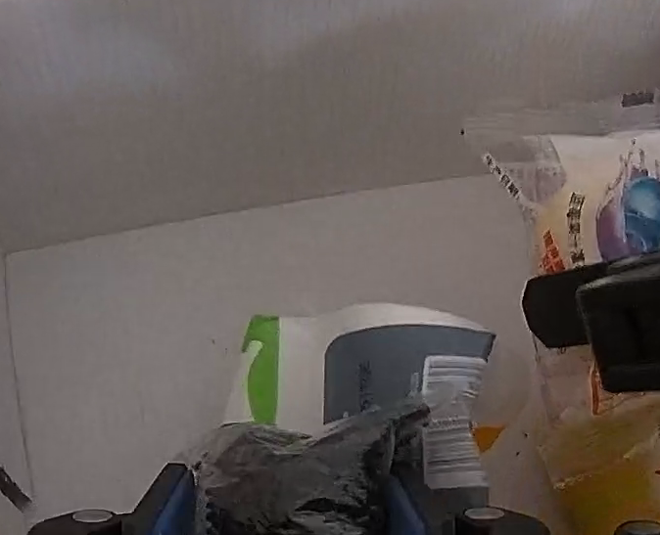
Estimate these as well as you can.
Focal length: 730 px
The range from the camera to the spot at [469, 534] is 9.9 centimetres.
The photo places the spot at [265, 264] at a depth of 26.4 centimetres.
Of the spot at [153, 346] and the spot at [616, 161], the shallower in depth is the spot at [616, 161].
